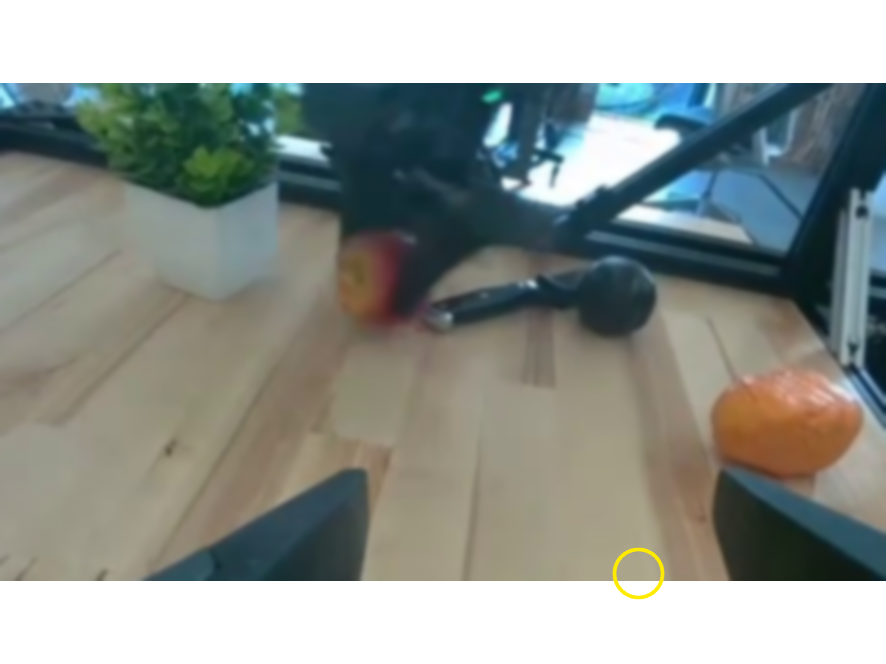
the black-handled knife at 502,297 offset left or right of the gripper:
Left: 7 mm
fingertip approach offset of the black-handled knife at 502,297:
355 mm
